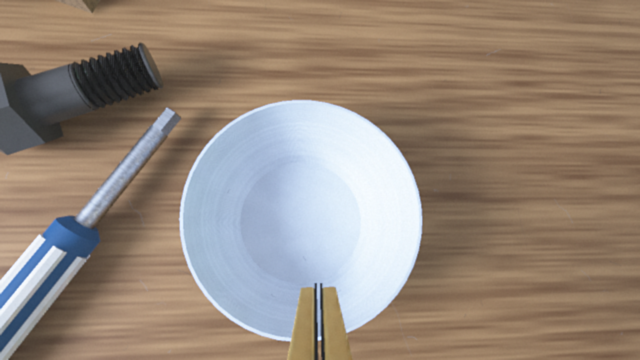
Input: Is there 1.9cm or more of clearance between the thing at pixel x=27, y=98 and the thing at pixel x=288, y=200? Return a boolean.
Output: True
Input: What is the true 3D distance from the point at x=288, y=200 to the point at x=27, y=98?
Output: 10.6cm
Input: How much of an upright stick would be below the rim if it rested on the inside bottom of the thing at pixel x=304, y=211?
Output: 2.8cm
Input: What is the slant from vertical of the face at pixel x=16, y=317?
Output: 37 deg
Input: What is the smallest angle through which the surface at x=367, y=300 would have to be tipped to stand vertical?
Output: 25 deg
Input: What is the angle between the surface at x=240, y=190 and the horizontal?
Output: 53 deg
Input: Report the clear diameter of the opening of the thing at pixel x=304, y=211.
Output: 8.3cm
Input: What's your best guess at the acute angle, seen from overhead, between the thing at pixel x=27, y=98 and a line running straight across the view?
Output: 23 deg
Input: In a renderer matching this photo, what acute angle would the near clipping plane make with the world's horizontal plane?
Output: 14 deg
